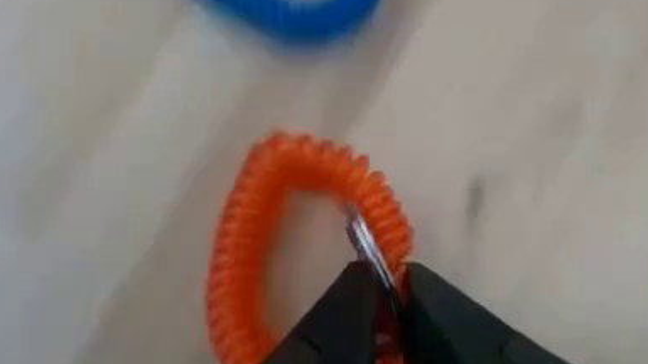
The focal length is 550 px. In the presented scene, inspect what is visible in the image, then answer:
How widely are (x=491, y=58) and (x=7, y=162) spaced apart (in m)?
0.106

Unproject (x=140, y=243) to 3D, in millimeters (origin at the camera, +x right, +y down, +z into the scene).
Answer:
(-37, 13, 113)

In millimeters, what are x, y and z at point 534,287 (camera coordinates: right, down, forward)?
(42, 21, 107)

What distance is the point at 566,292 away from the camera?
10.7 cm

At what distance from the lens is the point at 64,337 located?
0.360 feet

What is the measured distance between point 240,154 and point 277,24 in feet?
0.094

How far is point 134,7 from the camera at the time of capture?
124 mm

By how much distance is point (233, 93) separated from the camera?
119 millimetres

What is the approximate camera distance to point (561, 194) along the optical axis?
0.111m

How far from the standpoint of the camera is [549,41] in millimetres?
118

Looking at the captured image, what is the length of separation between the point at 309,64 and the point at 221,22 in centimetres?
2.2

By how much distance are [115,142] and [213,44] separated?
0.098 ft

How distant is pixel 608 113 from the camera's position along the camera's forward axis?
0.114 metres

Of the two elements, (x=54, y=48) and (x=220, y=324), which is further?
(x=54, y=48)

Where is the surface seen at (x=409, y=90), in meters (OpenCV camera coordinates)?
(0.018, -0.020, 0.117)

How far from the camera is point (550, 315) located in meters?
0.106

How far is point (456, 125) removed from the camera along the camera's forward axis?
4.53 inches

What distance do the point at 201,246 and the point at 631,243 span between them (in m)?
0.087
